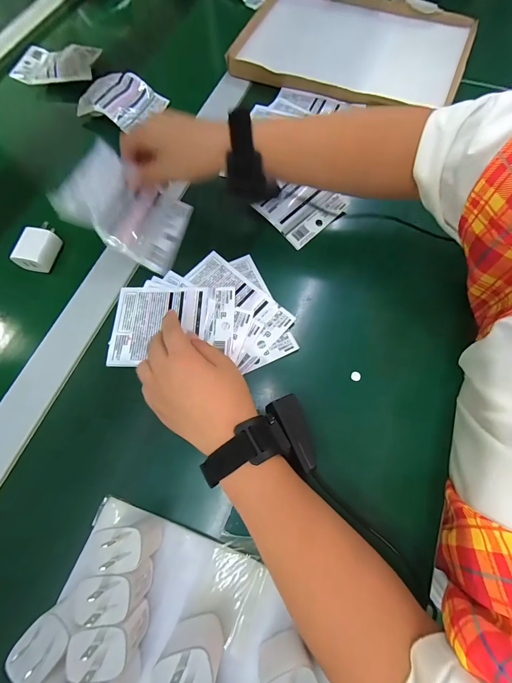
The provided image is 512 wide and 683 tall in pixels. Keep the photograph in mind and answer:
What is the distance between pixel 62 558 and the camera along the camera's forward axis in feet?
1.508

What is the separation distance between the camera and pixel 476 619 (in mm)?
168

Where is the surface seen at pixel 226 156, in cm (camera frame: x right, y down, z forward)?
(-2.9, -17.9, 28.4)

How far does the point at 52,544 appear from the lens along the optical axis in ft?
1.531

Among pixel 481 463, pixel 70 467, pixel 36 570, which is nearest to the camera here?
pixel 481 463

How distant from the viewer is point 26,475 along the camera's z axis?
0.518 m

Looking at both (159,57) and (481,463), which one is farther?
(159,57)

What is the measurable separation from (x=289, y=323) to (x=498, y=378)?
19.0 cm

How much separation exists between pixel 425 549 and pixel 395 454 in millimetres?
84

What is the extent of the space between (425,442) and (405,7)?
0.708 m

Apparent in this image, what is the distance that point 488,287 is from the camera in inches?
11.70

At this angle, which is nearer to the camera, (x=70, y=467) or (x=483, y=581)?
(x=483, y=581)

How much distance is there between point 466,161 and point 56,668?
0.494 m

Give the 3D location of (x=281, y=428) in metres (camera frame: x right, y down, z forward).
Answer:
(0.023, 0.080, 0.269)

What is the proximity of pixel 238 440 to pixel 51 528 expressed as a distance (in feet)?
1.541

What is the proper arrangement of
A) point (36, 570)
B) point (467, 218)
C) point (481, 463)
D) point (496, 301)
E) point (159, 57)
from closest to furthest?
point (481, 463), point (467, 218), point (496, 301), point (36, 570), point (159, 57)

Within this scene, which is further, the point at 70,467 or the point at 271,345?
the point at 70,467

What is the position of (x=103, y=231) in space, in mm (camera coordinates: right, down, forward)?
(-167, -121, 323)

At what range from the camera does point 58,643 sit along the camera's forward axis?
0.677 feet

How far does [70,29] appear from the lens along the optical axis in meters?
0.708

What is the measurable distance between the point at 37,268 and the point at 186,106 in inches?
38.58

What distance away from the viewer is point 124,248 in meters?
0.340

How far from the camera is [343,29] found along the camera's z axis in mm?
560
